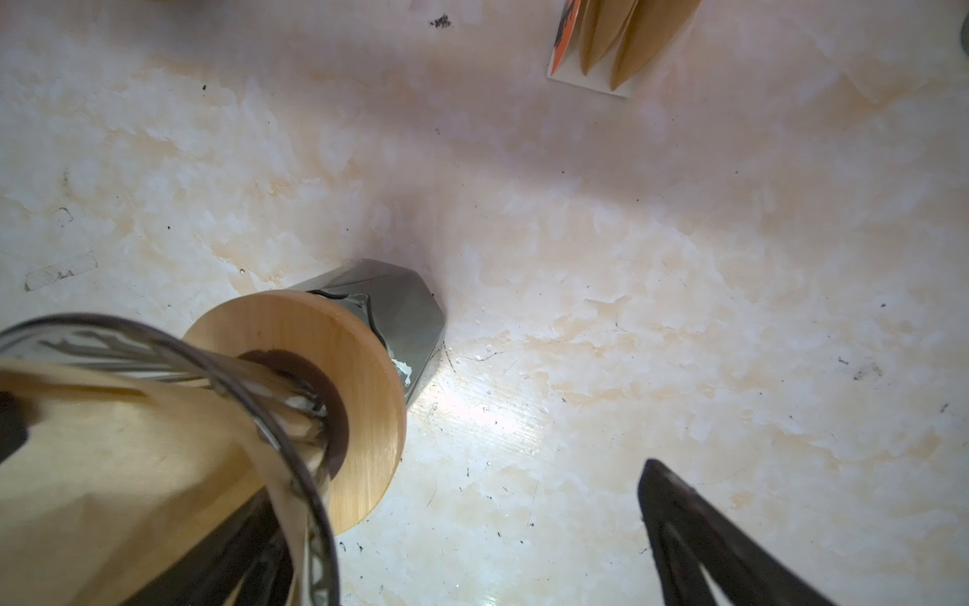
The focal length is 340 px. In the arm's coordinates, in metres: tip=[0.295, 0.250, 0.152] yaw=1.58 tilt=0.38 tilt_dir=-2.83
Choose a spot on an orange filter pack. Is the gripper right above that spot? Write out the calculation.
Orange filter pack: at (604, 41)
Where the gripper would land: (491, 343)
Gap right in the picture ≈ 0.061 m
Gap up in the picture ≈ 0.162 m
Picture right, in the arm's axes = (cos(yaw), sin(yaw)) = (cos(1.58), sin(1.58)) = (-0.009, 1.000)
Picture up, in the arm's axes = (-sin(yaw), cos(yaw)) = (-1.000, -0.009)
Move = gap right × picture right + gap up × picture up = 0.061 × (-0.009, 1.000) + 0.162 × (-1.000, -0.009) = (-0.163, 0.060) m
Target = tip + move = (0.295, 0.250) + (-0.163, 0.060) = (0.132, 0.310) m
Length of the move = √((-0.163)² + 0.060²) = 0.174 m
Lined up (within 0.02 m)? 0.174 ≥ 0.02, so no
